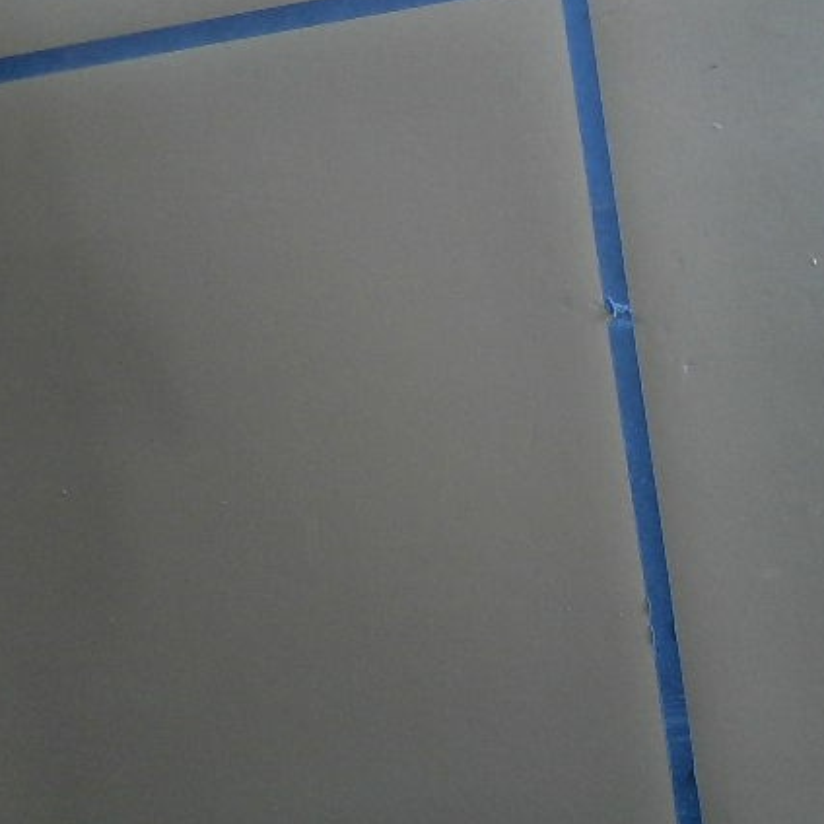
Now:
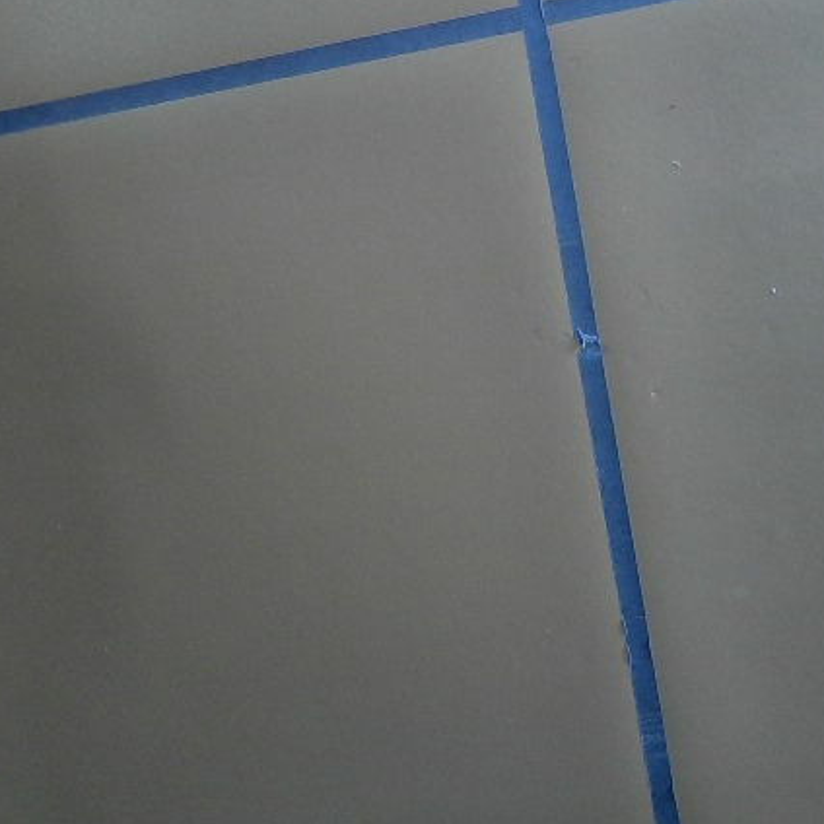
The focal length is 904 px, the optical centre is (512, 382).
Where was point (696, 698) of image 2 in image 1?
[721, 681]
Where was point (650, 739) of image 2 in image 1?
[672, 722]
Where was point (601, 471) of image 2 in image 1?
[629, 446]
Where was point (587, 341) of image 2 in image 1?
[618, 310]
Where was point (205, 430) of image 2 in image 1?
[217, 395]
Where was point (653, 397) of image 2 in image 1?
[686, 370]
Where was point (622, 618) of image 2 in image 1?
[647, 598]
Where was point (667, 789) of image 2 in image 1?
[689, 774]
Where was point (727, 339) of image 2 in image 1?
[764, 311]
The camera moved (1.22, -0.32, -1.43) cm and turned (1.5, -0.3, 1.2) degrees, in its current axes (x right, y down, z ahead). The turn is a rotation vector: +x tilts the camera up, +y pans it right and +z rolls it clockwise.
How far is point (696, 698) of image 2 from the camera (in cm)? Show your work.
Same point in image 1: (721, 681)
Lens distortion: small
Corrected for the turn = (721, 681) rotated by (-1.5, 0.3, -1.2) degrees = (734, 703)
Disparity in x = 734 - 696 = 38 px
Pixels from centre = 734 - 512 = 222 px
Depth = (focal length * move right - pixels from centre * move ahead) / disparity = (904 * 1.22 - 222 * (-1.43)) / 38 = (1102.88 - (-317.46)) / 38 = 1420.34 / 38 = 37.4 cm
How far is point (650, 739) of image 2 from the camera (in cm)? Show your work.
Same point in image 1: (672, 722)
Lens distortion: small
Corrected for the turn = (672, 722) rotated by (-1.5, 0.3, -1.2) degrees = (686, 746)
Disparity in x = 686 - 650 = 36 px
Pixels from centre = 686 - 512 = 174 px
Depth = (focal length * move right - pixels from centre * move ahead) / disparity = (904 * 1.22 - 174 * (-1.43)) / 36 = (1102.88 - (-248.82)) / 36 = 1351.7 / 36 = 37.5 cm
